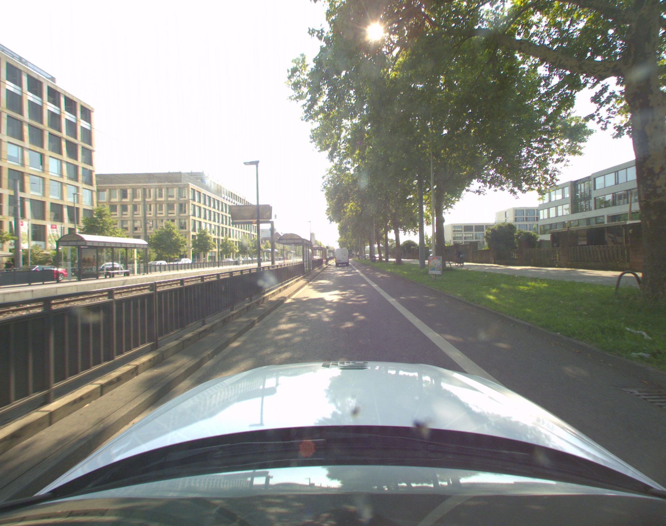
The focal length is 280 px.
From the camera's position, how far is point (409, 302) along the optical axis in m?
8.69

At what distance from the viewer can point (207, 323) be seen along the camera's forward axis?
5583 mm

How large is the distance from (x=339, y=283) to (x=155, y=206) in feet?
225

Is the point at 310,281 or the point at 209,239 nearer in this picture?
the point at 310,281

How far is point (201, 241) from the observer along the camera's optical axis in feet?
193

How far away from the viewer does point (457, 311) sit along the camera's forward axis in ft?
23.3

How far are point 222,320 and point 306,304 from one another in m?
3.53

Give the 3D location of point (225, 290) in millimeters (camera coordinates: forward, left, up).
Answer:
(6614, 2491, -627)

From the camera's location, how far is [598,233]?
17.6 meters

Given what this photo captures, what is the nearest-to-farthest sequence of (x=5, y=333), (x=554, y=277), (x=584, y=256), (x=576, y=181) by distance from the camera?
(x=5, y=333), (x=554, y=277), (x=584, y=256), (x=576, y=181)

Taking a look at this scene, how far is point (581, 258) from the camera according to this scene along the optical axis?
17.6 meters

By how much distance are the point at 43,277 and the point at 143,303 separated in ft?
50.3

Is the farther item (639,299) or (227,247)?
(227,247)

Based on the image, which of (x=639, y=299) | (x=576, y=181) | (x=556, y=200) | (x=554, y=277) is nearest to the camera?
(x=639, y=299)

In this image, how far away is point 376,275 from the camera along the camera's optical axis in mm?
20516

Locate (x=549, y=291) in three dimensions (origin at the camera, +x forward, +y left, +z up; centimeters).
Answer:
(856, -673, -86)

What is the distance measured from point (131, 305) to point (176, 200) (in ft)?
226

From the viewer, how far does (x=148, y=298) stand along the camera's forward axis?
28.6ft

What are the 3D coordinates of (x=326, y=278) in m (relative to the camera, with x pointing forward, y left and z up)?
(19.54, 0.41, -1.07)

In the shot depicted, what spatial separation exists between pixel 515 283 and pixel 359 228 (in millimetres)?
49990

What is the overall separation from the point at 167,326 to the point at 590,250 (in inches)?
879

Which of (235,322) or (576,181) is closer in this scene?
(235,322)

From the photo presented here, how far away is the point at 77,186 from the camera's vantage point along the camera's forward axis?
5085 centimetres
